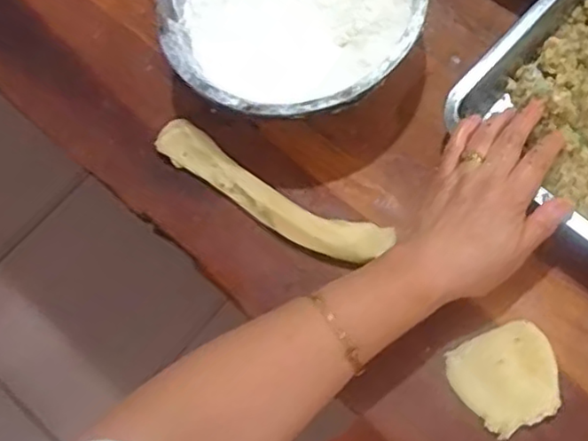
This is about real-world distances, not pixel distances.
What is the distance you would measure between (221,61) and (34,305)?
0.96 metres

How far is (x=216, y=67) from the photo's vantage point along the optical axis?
58.9cm

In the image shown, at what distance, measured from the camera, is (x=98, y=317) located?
4.608ft

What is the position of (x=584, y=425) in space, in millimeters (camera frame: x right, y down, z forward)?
(213, 152, 454)

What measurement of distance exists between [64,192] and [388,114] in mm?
973

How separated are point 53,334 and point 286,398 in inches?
42.48

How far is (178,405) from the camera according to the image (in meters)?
0.41

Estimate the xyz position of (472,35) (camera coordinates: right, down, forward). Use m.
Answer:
(0.167, -0.174, 0.582)

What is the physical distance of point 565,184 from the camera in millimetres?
493

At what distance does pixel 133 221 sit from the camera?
142.0 cm

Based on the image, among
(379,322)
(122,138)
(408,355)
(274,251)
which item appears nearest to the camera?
(379,322)

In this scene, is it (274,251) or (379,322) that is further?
(274,251)

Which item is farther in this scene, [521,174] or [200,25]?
[200,25]

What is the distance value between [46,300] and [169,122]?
89.2cm

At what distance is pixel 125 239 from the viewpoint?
1.41 m

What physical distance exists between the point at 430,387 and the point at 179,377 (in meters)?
0.18

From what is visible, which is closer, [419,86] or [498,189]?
[498,189]

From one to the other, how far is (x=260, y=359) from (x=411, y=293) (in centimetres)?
11.1

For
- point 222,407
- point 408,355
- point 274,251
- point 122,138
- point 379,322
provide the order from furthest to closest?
point 122,138
point 274,251
point 408,355
point 379,322
point 222,407

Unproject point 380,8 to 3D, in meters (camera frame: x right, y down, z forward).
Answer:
(0.078, -0.192, 0.573)

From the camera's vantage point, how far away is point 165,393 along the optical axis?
0.42m

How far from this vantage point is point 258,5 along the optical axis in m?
0.60

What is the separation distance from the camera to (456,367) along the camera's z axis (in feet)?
1.60
